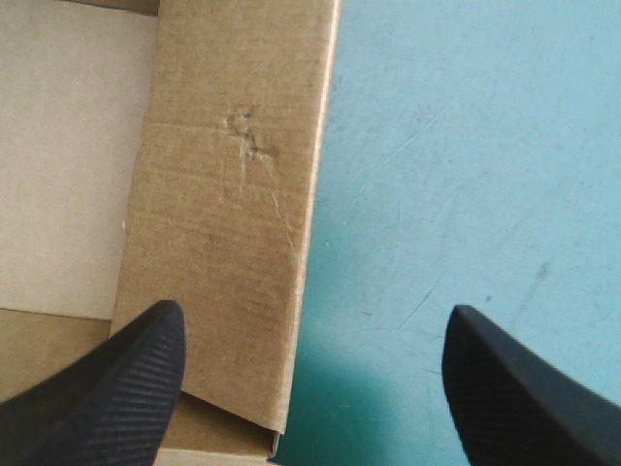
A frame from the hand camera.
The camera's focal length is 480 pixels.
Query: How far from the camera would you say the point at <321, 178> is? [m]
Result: 0.281 meters.
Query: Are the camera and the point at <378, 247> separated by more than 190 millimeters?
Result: Yes.
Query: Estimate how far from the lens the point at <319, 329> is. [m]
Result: 0.283 meters.
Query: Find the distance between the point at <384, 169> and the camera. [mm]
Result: 283 millimeters.
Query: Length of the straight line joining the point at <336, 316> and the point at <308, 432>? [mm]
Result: 70 millimeters.
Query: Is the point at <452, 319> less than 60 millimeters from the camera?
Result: No.
